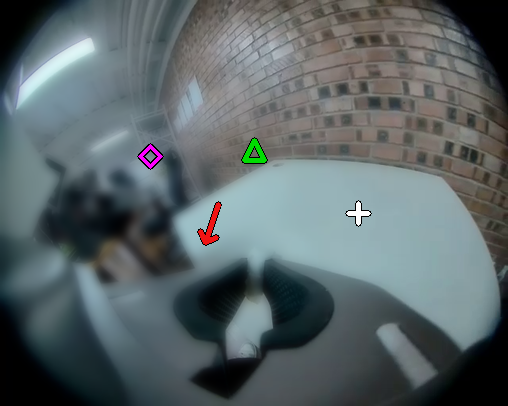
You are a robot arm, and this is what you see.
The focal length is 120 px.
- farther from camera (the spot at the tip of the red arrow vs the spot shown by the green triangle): the spot shown by the green triangle
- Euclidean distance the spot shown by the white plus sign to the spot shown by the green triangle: 0.716 metres
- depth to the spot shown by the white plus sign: 0.194 metres
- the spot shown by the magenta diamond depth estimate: 1.896 metres
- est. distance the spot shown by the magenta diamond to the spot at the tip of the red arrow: 2.774 metres
